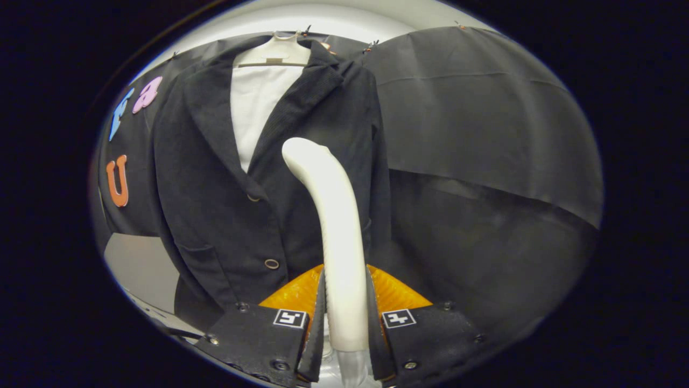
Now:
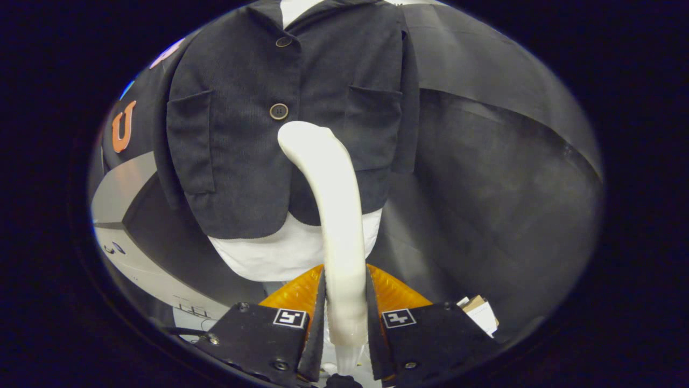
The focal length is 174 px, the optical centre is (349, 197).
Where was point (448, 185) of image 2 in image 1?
[428, 254]
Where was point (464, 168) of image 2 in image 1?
[441, 239]
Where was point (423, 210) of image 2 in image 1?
[408, 274]
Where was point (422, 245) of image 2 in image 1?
hidden
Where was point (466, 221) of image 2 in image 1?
[448, 281]
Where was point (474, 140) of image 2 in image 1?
[448, 214]
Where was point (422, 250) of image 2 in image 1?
hidden
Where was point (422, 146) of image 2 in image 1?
[401, 221]
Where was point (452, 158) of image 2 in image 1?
[429, 232]
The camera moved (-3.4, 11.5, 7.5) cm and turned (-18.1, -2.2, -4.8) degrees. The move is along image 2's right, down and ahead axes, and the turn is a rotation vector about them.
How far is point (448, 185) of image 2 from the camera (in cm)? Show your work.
Same point in image 1: (428, 254)
Lens distortion: too large to triangulate
Estimated depth ≈ 47.0 cm
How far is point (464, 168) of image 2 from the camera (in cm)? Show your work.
Same point in image 1: (441, 239)
Lens distortion: too large to triangulate
Estimated depth ≈ 39.8 cm
